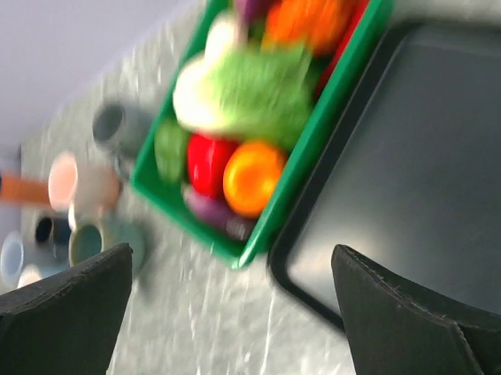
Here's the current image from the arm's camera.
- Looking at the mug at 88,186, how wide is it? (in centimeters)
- 8.3 cm
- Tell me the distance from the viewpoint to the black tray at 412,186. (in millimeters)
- 361 mm
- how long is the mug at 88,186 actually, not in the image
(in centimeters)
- 12.1 cm
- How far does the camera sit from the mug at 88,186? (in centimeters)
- 57.3 cm
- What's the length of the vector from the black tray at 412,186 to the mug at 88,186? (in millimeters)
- 482 mm
